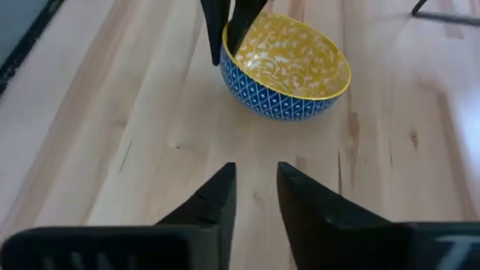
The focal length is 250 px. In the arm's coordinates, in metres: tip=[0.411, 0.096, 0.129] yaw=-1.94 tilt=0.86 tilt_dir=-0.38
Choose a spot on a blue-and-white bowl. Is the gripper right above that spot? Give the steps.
Blue-and-white bowl: at (285, 67)
Spot straight below the gripper: (248, 222)
Gap right in the image ~ 0.040 m
Gap up in the image ~ 0.152 m
Image right, in the arm's axes = (cos(yaw), sin(yaw)) = (cos(-1.94), sin(-1.94)) = (-0.361, -0.933)
Image up, in the arm's axes = (-sin(yaw), cos(yaw)) = (0.933, -0.361)
Move = gap right * image right + gap up * image up = 0.040 * (-0.361, -0.933) + 0.152 * (0.933, -0.361) = (0.127, -0.092) m
New position = tip + move = (0.411, 0.096) + (0.127, -0.092) = (0.538, 0.004) m
Distance to move = sqrt(0.127**2 + (-0.092)**2) = 0.157 m
Lined up (within 0.02 m)? 0.157 >= 0.02, so no
